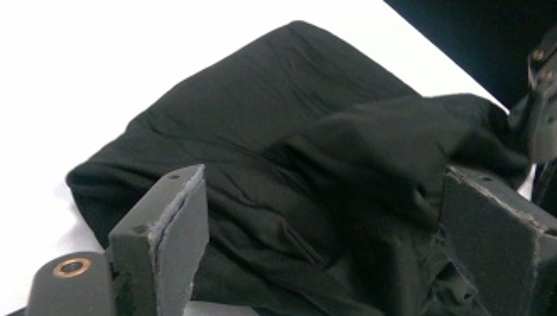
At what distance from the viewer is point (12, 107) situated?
0.448 feet

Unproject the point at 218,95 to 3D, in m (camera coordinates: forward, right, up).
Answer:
(0.188, -0.030, 0.032)

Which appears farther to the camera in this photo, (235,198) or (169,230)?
(235,198)

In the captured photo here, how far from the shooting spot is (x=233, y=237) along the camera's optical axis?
5.46 inches

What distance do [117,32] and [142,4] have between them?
0.03 meters

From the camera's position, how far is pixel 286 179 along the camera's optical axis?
6.82 inches

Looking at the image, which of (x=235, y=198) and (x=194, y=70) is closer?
(x=235, y=198)

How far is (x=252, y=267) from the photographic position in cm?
13.9

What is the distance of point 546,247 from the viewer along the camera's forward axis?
0.207 ft

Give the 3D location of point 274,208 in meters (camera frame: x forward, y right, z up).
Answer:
(0.159, -0.002, -0.022)

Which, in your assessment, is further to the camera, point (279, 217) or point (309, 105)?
point (309, 105)

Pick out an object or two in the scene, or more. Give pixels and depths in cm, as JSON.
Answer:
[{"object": "cloth", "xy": [272, 117], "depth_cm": 19.8}]

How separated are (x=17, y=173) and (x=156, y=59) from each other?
0.09 meters

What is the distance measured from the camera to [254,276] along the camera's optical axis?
5.42 inches

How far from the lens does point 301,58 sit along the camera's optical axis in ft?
0.81

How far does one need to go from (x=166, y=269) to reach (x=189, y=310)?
61 mm

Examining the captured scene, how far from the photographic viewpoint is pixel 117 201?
113mm

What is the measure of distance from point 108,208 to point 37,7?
0.12 meters
